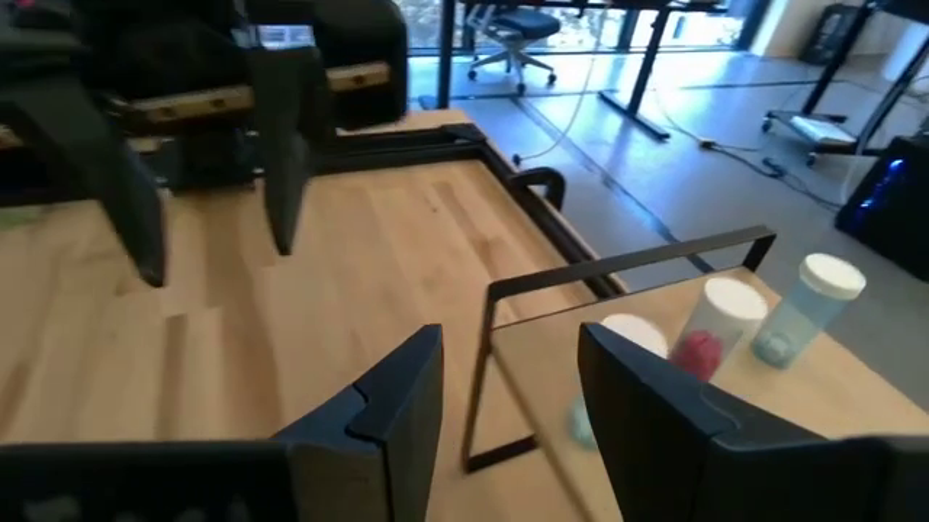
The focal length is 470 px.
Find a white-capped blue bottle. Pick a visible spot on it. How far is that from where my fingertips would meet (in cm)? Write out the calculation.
Where the fingertips would meet: at (520, 342), depth ~ 10.9 cm
White-capped blue bottle: at (828, 289), depth ~ 21.9 cm
Ahead = object depth - fingertip depth = 21.9 - 10.9 = 11.0 cm
Right of the fingertips ~ 15.5 cm
Down from the fingertips ~ -0.6 cm
Straight-line distance = sqrt(ahead**2 + right**2 + down**2) = sqrt(11.0**2 + 15.5**2 + (-0.6)**2) = 19.0 cm
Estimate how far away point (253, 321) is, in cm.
42.9
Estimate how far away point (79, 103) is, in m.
0.169
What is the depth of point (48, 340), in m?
0.388
